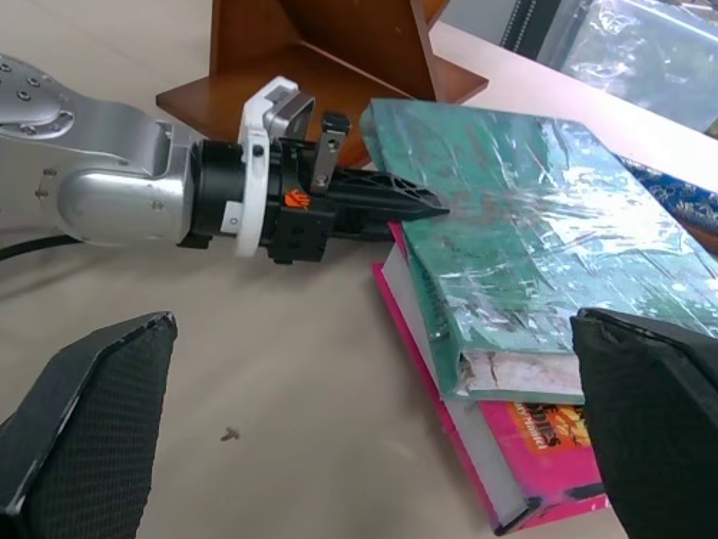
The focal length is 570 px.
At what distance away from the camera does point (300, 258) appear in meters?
0.286

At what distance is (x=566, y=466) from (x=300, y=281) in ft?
0.544

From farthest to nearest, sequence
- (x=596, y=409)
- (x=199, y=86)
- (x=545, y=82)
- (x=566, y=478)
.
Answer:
(x=545, y=82) → (x=199, y=86) → (x=566, y=478) → (x=596, y=409)

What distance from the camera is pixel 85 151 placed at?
8.74 inches

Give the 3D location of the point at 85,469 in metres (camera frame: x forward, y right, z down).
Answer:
(0.063, -0.032, 0.023)

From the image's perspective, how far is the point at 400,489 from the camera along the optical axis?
246 millimetres

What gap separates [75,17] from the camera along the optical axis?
0.499 meters

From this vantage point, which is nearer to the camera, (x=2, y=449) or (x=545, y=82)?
(x=2, y=449)

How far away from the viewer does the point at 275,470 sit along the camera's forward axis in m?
0.240

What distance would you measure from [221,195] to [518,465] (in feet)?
0.557

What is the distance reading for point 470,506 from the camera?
247 millimetres

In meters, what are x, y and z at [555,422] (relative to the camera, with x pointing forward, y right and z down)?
(0.235, 0.080, 0.062)

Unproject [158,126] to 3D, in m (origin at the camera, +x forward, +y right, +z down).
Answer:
(0.253, -0.092, -0.065)

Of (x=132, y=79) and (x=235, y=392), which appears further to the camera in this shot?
(x=132, y=79)

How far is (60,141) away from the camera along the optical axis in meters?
0.219

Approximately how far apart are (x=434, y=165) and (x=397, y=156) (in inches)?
0.86

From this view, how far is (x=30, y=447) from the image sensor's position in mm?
58

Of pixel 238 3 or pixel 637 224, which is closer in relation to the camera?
pixel 637 224

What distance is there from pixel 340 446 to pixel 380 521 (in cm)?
3.6

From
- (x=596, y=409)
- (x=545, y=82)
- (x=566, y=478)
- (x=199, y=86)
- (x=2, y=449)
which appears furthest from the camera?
(x=545, y=82)

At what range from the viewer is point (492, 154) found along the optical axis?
1.144 ft

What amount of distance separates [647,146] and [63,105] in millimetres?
527

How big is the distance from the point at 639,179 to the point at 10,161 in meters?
0.393
